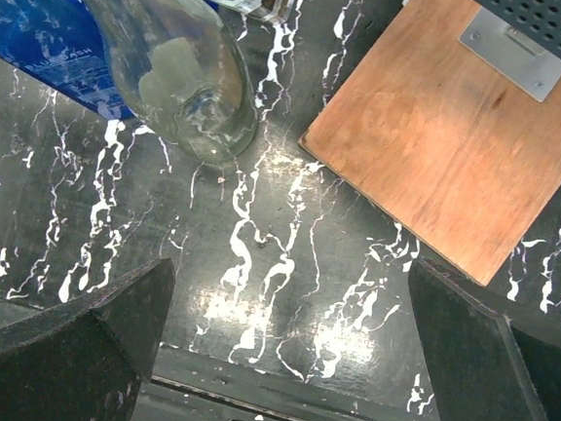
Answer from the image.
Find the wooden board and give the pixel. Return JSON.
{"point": [457, 148]}
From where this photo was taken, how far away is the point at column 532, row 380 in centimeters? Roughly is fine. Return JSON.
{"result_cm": 7}
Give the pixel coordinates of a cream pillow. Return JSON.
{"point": null}
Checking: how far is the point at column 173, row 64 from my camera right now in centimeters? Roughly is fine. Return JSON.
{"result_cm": 22}
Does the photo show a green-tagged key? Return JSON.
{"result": false}
